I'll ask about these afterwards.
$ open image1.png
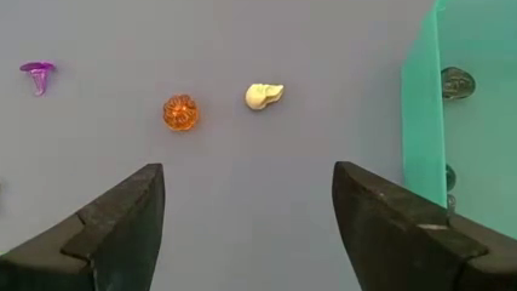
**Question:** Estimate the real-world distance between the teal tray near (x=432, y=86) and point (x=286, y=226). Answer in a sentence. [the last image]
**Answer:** The direct distance between the teal tray near (x=432, y=86) and point (x=286, y=226) works out to 11.2 centimeters.

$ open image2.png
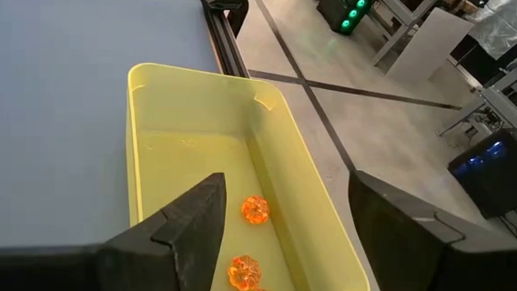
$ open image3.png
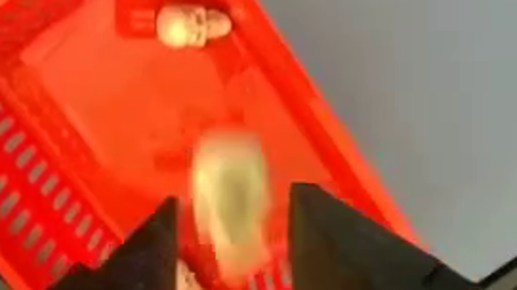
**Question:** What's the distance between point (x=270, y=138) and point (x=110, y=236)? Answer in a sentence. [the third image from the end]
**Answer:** The straight-line distance between point (x=270, y=138) and point (x=110, y=236) is 19.5 centimeters.

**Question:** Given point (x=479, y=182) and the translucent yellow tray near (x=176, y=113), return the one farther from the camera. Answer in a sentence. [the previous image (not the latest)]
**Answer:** Ranking point (x=479, y=182) and the translucent yellow tray near (x=176, y=113) by depth, the farther comes out as point (x=479, y=182).

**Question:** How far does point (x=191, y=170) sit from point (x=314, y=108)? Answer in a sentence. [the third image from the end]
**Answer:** A straight line from point (x=314, y=108) to point (x=191, y=170) would be 8.9 centimeters long.

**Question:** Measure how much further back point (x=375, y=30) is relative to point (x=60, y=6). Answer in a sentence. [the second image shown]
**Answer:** The range offset of point (x=375, y=30) beyond point (x=60, y=6) is 337.2 centimeters.

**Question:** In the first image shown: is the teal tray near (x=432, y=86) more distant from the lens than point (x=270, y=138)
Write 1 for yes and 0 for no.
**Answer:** 0

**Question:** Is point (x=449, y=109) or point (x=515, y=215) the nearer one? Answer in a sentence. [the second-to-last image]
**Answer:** Between point (x=515, y=215) and point (x=449, y=109), the nearer to the camera turns out to be point (x=515, y=215).

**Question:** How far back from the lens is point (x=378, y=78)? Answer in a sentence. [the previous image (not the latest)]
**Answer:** The range from the camera to point (x=378, y=78) is 281.5 centimeters.

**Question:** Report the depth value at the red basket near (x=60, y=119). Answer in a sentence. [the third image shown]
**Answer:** The red basket near (x=60, y=119) sits 23.3 centimeters from the camera.

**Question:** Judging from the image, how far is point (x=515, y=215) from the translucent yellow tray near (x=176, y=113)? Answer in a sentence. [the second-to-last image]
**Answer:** The distance from point (x=515, y=215) to the translucent yellow tray near (x=176, y=113) is 279.7 centimeters.

